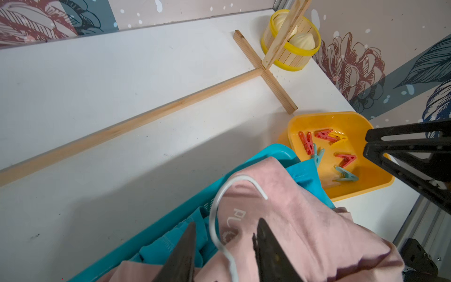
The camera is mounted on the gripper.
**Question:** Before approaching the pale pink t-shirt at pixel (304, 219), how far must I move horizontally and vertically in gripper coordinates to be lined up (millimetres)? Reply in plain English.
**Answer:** You'd move 91 mm right and 71 mm down.

